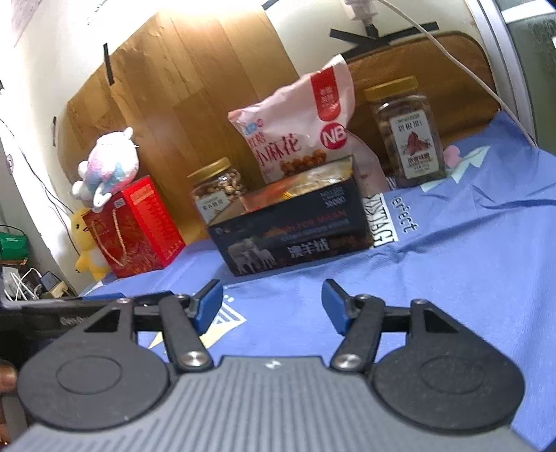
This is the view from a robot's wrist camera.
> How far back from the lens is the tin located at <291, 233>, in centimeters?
around 30.5 centimeters
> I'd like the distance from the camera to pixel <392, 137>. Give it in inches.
around 13.5 inches
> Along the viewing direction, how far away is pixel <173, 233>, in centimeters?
around 58.9 centimeters
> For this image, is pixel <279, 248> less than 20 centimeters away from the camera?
no
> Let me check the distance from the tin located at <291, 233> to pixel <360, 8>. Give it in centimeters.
around 39.9 centimeters
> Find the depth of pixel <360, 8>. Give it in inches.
around 12.1 inches
